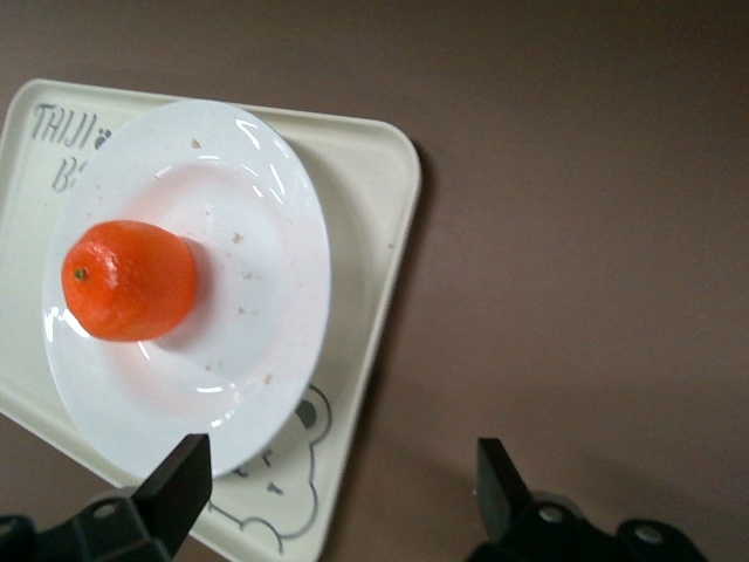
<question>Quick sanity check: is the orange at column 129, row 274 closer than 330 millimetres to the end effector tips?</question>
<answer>Yes</answer>
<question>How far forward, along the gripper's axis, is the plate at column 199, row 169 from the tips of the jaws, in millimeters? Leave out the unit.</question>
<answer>146</answer>
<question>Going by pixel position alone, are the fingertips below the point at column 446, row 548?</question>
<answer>No</answer>
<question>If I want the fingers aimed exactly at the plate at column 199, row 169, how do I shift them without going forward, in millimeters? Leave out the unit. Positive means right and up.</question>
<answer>(-104, 118)</answer>
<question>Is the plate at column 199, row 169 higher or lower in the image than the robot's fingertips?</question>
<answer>Higher</answer>
